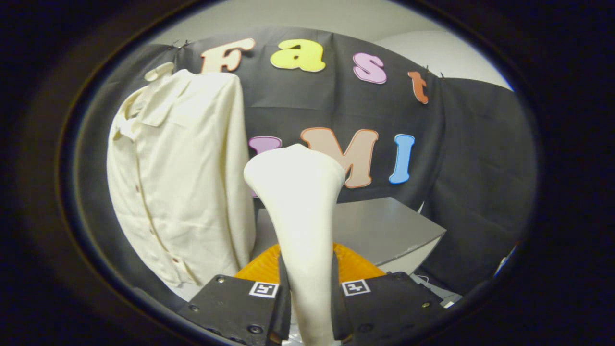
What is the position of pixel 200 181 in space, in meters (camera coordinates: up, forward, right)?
(-0.003, 0.181, -0.157)

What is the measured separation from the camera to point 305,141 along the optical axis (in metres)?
0.60

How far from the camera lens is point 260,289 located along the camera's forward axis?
0.06 meters

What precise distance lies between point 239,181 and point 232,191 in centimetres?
2.1

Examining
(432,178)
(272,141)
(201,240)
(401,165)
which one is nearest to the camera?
(201,240)

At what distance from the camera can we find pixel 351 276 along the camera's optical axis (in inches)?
3.16

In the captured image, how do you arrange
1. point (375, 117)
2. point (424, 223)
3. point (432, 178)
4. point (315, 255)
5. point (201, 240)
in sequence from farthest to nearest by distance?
point (432, 178)
point (375, 117)
point (424, 223)
point (201, 240)
point (315, 255)

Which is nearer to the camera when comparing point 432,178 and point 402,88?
point 402,88

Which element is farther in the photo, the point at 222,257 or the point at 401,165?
the point at 401,165

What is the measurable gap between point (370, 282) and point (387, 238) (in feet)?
1.13

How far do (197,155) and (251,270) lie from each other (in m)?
0.18

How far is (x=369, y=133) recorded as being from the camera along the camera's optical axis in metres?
0.66

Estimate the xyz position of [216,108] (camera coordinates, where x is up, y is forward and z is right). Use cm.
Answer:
(11.7, 17.2, -13.7)

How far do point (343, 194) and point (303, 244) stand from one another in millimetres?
657

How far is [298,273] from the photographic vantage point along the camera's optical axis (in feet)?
0.31

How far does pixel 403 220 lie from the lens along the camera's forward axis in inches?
16.83

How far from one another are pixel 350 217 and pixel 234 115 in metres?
0.42

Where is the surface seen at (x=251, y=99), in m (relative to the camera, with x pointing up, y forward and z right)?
(0.349, 0.492, -0.232)

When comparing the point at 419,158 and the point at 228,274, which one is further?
the point at 419,158

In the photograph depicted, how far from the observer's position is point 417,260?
1.076ft

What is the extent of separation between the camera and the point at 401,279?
0.06 metres

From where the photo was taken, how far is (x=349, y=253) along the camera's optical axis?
0.11 m

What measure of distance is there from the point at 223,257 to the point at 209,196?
12.9 cm
